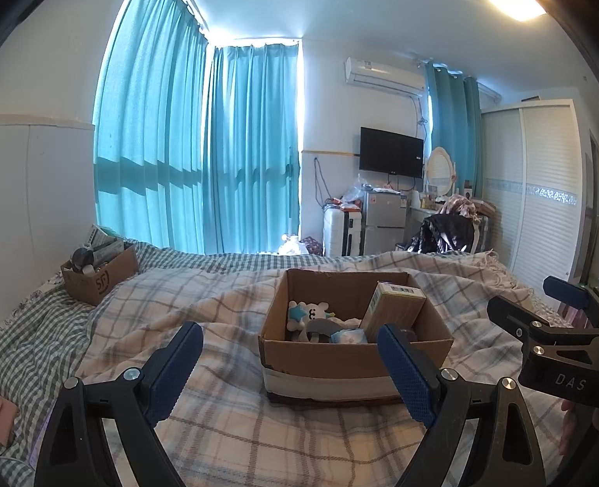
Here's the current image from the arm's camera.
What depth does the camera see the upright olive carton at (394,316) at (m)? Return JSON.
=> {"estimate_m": 0.310}
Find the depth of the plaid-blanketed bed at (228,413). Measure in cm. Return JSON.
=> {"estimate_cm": 17.6}
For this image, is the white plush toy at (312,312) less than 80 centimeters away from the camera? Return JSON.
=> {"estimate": true}
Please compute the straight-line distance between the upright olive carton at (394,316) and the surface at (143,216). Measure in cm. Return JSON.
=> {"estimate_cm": 123.6}
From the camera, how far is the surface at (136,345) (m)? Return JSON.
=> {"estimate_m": 0.257}
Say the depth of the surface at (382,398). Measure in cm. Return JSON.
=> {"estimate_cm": 23.6}
